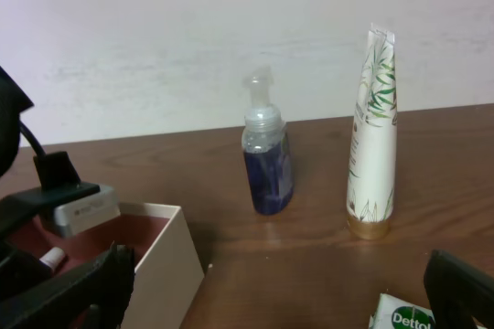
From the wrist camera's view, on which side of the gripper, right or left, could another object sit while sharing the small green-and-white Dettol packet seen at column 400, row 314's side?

right

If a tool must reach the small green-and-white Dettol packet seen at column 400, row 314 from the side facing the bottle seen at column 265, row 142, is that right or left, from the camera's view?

left

